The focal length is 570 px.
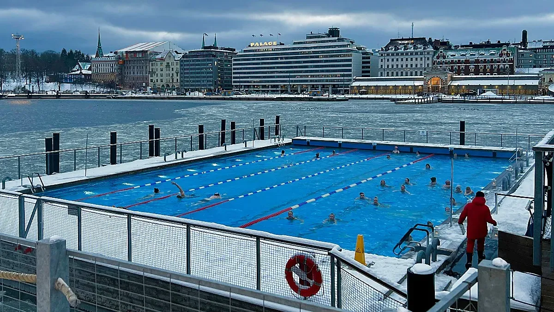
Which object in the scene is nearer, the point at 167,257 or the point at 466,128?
the point at 167,257

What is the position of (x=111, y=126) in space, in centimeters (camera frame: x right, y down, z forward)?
(-2193, -390, 7588)

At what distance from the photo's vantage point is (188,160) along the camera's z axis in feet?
100

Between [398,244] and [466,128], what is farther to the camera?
[466,128]

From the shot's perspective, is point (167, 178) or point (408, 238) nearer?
point (408, 238)

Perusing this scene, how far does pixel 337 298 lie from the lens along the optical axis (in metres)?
7.87

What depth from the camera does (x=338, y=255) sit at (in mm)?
7332

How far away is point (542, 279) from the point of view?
789 cm

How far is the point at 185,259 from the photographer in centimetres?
986

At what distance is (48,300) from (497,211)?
13.7 meters

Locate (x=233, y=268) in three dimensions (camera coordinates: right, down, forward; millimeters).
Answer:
(-699, 1823, 9297)

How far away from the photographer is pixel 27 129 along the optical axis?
70.9 m

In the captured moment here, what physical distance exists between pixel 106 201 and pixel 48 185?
2935 millimetres

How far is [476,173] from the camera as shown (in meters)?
28.7

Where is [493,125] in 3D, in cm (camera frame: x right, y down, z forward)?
(2764, -383, 7325)

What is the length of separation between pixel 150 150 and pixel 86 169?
7321mm

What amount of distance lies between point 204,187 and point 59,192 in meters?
5.83

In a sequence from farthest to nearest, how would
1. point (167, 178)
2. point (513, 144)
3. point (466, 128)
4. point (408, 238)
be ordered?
point (466, 128) > point (513, 144) > point (167, 178) > point (408, 238)

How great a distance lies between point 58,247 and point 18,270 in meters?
3.99

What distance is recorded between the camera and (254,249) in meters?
8.96

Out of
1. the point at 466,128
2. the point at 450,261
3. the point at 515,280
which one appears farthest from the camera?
the point at 466,128

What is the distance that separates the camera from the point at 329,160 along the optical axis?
33.2 meters

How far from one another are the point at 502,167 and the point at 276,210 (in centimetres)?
1509
